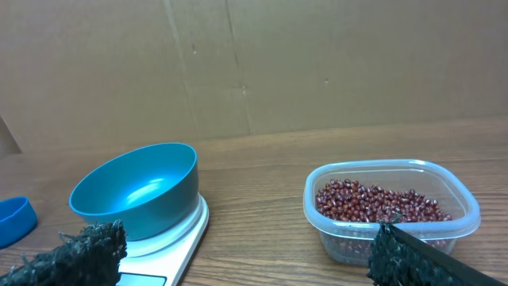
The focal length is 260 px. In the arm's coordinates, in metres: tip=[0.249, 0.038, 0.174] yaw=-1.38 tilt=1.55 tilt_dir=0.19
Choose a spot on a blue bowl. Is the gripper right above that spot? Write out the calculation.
Blue bowl: pixel (138, 191)
Spot straight below the gripper: below the image
Error right in the image: about -0.211 m
Error up in the image: about 0.266 m
Image right, in the arm's axes = (cos(yaw), sin(yaw)) = (cos(-1.38), sin(-1.38)) = (0.190, -0.982)
Image up, in the arm's axes = (-sin(yaw), cos(yaw)) = (0.982, 0.190)
Move = error right * image right + error up * image up = -0.211 * (0.190, -0.982) + 0.266 * (0.982, 0.190) = (0.221, 0.258) m
Target = tip + move = (0.249, 0.038) + (0.221, 0.258) = (0.470, 0.296) m
Length of the move = sqrt(0.221^2 + 0.258^2) = 0.340 m
Lined up (within 0.02 m)? 0.340 >= 0.02, so no
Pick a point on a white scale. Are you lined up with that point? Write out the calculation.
White scale: pixel (154, 264)
Spot straight below the gripper: below the image
Error right in the image: about -0.147 m
Error up in the image: about 0.138 m
Image right, in the arm's axes = (cos(yaw), sin(yaw)) = (cos(-1.38), sin(-1.38)) = (0.190, -0.982)
Image up, in the arm's axes = (-sin(yaw), cos(yaw)) = (0.982, 0.190)
Move = error right * image right + error up * image up = -0.147 * (0.190, -0.982) + 0.138 * (0.982, 0.190) = (0.108, 0.171) m
Target = tip + move = (0.249, 0.038) + (0.108, 0.171) = (0.357, 0.209) m
Length of the move = sqrt(0.108^2 + 0.171^2) = 0.202 m
Lined up (within 0.02 m)? 0.202 >= 0.02, so no
